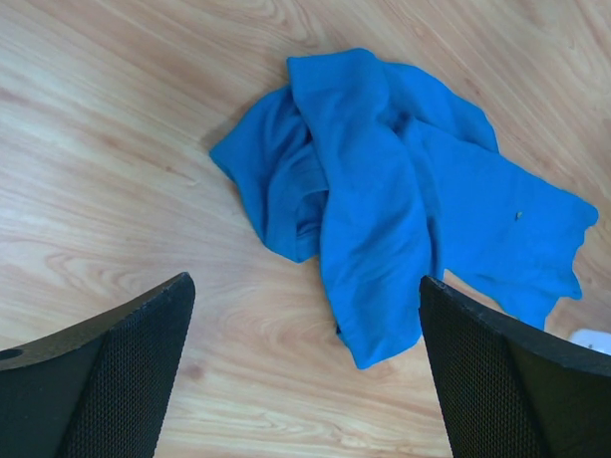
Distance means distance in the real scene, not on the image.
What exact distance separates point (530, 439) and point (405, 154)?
23.3 cm

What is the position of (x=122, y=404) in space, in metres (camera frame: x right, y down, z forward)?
(-0.044, 0.042, 0.092)

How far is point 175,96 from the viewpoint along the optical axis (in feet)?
0.815

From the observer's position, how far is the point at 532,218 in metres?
0.444

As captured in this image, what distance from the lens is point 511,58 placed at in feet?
1.217

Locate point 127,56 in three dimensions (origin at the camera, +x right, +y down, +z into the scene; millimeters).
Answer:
(-106, -103, 231)

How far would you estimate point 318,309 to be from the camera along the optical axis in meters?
0.341

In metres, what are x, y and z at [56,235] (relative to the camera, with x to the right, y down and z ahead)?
(-0.153, 0.004, 0.237)

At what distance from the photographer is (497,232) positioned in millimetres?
419

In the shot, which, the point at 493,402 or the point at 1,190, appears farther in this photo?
the point at 1,190

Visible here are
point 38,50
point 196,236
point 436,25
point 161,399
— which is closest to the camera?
point 161,399

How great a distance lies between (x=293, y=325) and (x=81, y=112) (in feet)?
0.726

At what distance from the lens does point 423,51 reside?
32.3 centimetres

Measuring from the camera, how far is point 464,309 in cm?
10.6

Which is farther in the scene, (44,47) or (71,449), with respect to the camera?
(44,47)

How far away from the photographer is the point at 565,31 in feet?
1.297

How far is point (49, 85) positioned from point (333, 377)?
319 mm

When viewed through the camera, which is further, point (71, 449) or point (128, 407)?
point (128, 407)

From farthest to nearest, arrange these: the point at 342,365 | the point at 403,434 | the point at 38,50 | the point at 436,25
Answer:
1. the point at 403,434
2. the point at 342,365
3. the point at 436,25
4. the point at 38,50

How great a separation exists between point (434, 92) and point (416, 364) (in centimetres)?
28.0

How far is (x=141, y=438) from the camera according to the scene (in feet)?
0.335

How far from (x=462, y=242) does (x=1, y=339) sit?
38.5 cm
